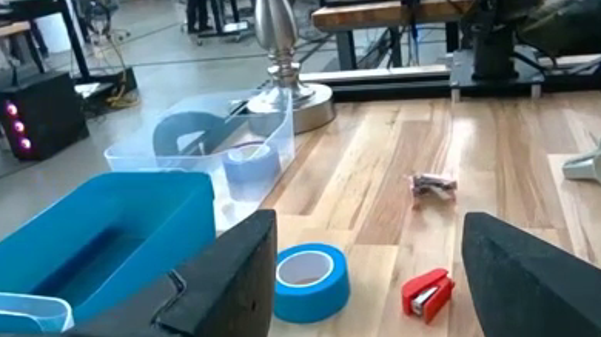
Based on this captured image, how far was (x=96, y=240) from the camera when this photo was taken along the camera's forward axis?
47.8 cm

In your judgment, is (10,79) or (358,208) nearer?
(358,208)

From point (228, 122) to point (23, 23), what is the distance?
3.564m

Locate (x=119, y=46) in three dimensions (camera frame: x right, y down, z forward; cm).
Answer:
(-193.9, -131.1, 542.8)

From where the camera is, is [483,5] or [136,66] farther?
[136,66]

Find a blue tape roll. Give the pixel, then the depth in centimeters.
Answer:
(310, 279), 37.4 centimeters

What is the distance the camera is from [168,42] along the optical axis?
5706 millimetres

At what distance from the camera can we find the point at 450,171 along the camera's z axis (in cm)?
53.0

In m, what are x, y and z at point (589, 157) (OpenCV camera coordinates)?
(0.275, -0.010, 0.458)

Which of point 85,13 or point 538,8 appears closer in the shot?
point 538,8

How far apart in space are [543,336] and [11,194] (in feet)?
11.390

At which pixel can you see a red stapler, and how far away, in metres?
[427,291], 0.347 metres

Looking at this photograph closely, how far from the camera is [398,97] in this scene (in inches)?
30.87

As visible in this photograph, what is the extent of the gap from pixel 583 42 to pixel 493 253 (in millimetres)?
788

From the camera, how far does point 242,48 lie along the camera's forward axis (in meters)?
5.366

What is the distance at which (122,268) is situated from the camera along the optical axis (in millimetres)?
328

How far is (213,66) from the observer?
5.179m

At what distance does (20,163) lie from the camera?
3529mm

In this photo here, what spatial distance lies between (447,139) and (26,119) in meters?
3.461
